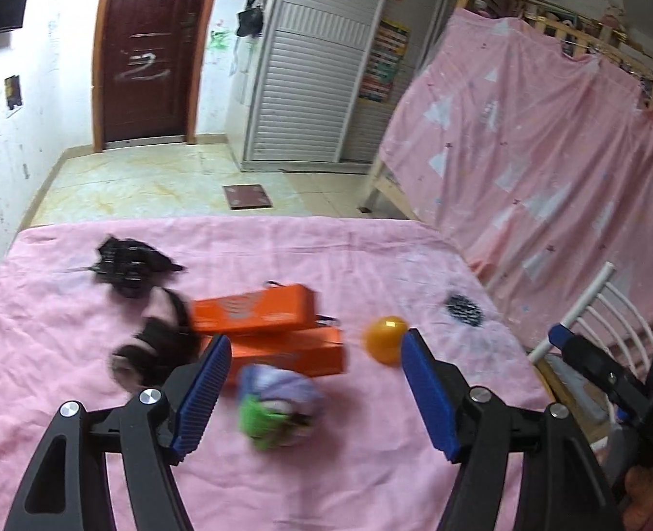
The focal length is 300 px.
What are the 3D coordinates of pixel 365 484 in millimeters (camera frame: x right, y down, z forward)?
(27, 145, 157)

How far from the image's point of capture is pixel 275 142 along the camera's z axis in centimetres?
195.8

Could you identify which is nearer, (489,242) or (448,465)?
(448,465)

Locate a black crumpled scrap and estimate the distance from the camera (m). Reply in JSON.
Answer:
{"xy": [128, 262], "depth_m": 0.202}

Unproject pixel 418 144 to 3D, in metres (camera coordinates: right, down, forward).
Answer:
(0.510, -0.660, 1.489)

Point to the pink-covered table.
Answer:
(46, 328)

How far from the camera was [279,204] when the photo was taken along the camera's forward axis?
1.78 m

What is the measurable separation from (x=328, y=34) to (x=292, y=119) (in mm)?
665

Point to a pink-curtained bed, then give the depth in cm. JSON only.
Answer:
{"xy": [554, 150], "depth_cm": 93.0}

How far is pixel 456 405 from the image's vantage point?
0.07 metres

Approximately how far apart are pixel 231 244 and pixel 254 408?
0.619 feet

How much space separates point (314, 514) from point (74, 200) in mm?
2028

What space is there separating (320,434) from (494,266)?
1.23 meters

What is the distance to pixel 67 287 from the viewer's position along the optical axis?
7.52 inches

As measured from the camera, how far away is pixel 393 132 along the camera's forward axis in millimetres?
1600

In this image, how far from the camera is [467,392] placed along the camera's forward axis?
2.92 inches

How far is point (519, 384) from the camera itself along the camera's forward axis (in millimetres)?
250

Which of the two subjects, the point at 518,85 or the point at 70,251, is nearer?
the point at 70,251

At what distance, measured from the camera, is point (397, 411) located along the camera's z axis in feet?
0.68

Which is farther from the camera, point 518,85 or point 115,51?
point 115,51

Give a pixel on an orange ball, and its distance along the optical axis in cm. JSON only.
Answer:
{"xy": [385, 339], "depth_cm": 23.4}
